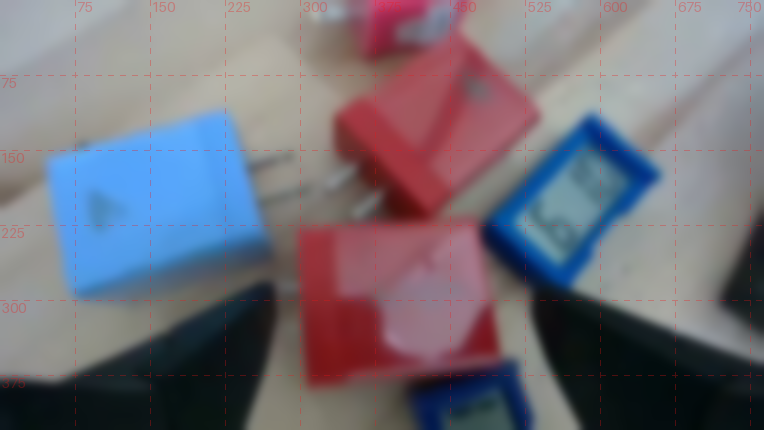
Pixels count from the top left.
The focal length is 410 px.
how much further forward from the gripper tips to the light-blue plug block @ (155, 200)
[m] 0.013 m
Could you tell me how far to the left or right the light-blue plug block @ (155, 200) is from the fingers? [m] Left: 0.069 m
